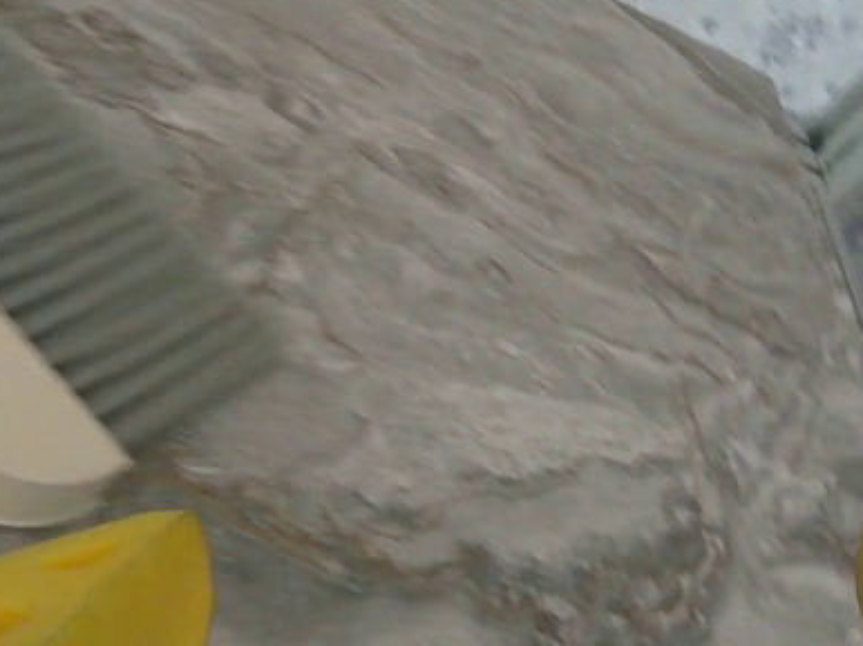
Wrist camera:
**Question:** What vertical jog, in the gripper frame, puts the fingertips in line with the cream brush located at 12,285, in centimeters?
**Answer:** 5.3 centimeters down

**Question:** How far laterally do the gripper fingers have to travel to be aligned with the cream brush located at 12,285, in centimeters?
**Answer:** 15.0 centimeters left

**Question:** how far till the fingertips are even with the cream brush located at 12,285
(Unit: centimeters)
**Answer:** ~15.0 centimeters

